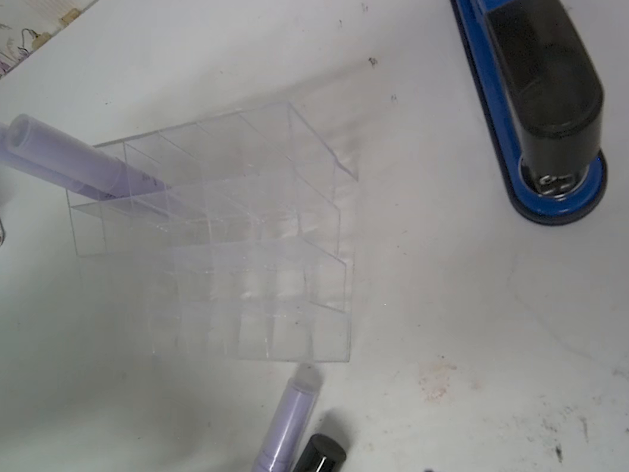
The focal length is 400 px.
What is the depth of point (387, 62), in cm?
23.7
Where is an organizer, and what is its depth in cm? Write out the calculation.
Location: (225, 251)
Endpoints: (205, 352), (215, 117)
Apparent size = sqrt((215 - 205)**2 + (352 - 117)**2) = 235 px
Real size ~ 15.2 cm
Distance = focal length * real size / apparent size = 400 * 15.2 / 235 = 25.9 cm
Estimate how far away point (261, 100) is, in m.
0.27
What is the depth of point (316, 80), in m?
0.26
